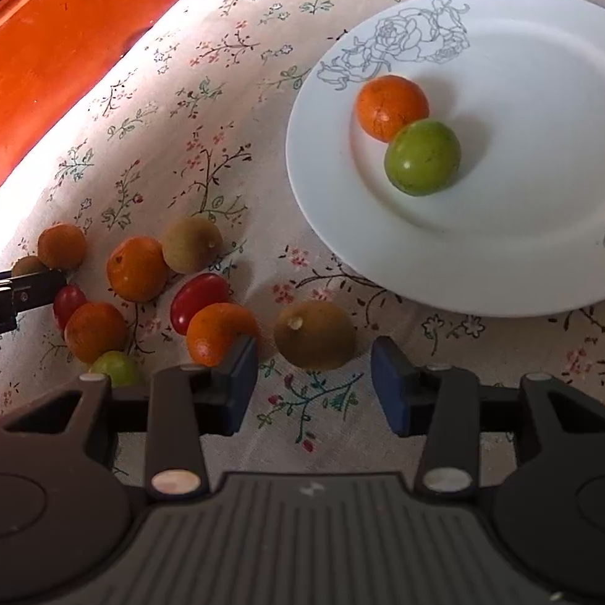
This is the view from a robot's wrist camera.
farther object (the orange at (387, 103) | the kiwi at (315, 335)): the orange
the kiwi at (315, 335) real width: 30 mm
the green fruit at (425, 151) - width: 32 mm
depth to the green fruit at (425, 151): 176 mm
sensor-to-white plate distance: 170 mm
